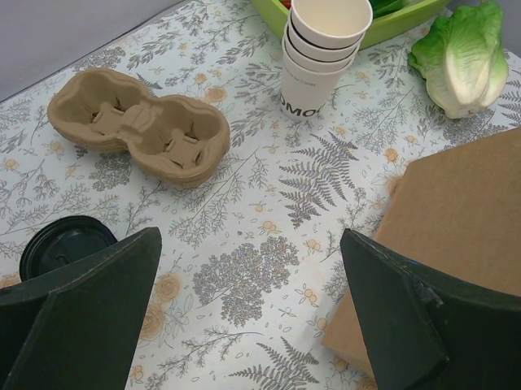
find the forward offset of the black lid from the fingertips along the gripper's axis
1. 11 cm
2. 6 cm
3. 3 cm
1.
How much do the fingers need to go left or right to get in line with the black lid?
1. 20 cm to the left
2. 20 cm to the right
1.
